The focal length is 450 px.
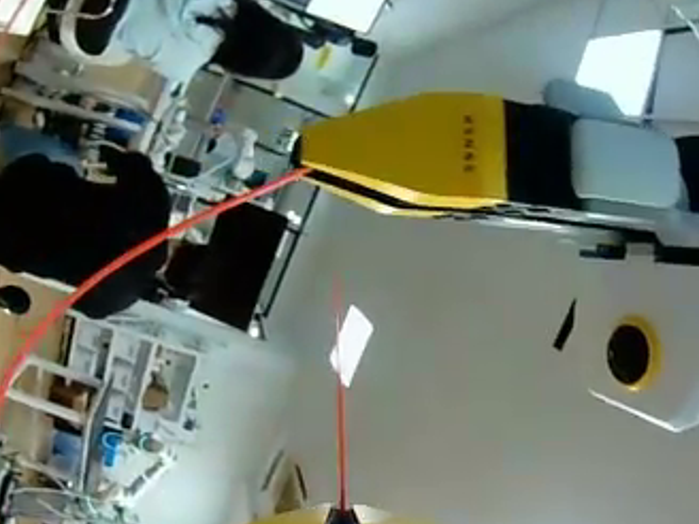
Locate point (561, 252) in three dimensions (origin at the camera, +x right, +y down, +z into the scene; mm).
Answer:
(1047, -68, 2056)

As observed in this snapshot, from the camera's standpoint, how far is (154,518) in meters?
4.595

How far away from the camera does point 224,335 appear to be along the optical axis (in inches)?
195.71

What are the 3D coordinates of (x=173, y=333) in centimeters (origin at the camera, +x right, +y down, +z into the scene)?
(-192.4, 74.9, 460.8)

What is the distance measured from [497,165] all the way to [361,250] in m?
4.449

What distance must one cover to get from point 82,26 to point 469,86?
3378 millimetres

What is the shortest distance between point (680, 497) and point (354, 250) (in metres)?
3.905

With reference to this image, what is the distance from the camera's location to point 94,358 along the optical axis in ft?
13.326

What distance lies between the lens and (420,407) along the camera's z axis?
264.9cm

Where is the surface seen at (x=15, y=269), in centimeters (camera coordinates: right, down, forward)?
(-110.0, -1.0, 119.1)

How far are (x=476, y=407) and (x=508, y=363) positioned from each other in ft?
0.987

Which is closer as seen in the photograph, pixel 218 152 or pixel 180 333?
pixel 218 152

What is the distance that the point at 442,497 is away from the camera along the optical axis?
83.58 inches

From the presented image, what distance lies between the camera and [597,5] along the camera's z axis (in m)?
2.340

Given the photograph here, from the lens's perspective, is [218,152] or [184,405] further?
[184,405]

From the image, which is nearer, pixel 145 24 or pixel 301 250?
pixel 145 24

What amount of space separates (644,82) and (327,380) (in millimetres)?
3549

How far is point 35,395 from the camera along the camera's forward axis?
10.142 ft

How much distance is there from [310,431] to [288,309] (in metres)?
2.178

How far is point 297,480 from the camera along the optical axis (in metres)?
3.837

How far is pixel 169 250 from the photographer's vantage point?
4.873ft

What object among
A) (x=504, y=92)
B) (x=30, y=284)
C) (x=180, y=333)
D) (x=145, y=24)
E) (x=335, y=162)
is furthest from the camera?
(x=180, y=333)

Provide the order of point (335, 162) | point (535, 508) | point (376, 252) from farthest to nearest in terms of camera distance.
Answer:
point (376, 252) > point (535, 508) > point (335, 162)
